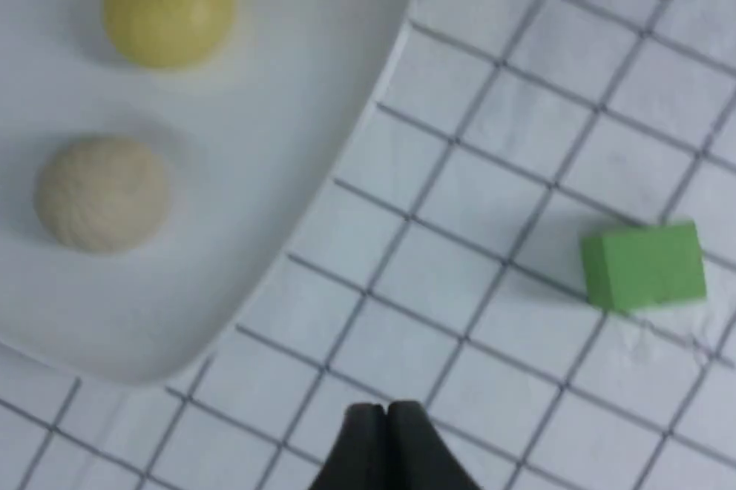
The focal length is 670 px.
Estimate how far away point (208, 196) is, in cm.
29.7
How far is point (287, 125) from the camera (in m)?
0.295
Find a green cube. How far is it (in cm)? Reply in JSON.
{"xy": [642, 262], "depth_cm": 25.7}
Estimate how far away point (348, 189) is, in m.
0.302
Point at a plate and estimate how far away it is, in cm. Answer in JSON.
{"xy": [0, 76], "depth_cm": 31.0}
